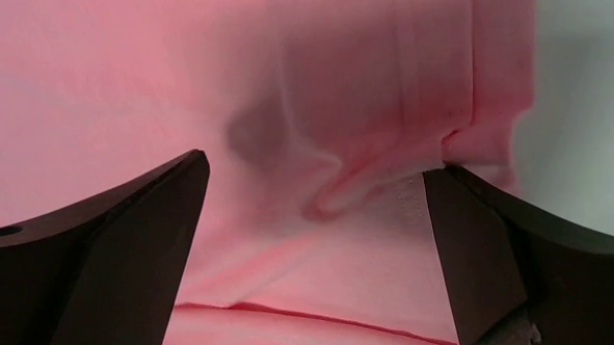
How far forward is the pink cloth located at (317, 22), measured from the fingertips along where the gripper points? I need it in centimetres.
2.2
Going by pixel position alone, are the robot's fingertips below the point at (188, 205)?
no
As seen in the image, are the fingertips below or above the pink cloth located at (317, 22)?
below
